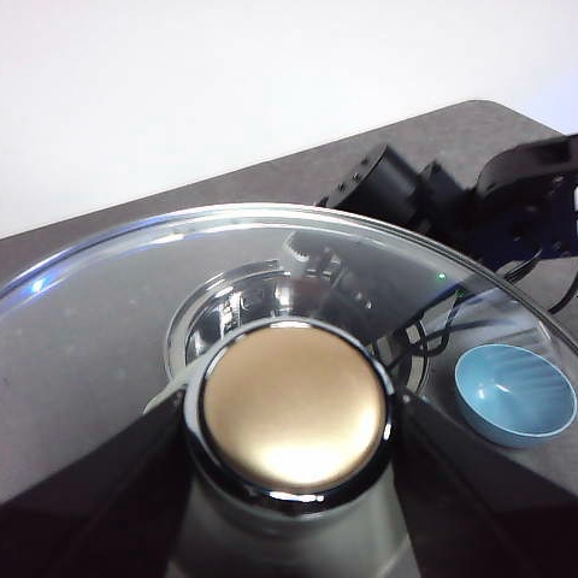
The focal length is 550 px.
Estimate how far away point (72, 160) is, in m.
0.825
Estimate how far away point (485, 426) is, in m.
0.527
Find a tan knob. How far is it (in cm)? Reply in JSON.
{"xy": [294, 402], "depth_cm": 10.6}
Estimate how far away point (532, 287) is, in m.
0.743
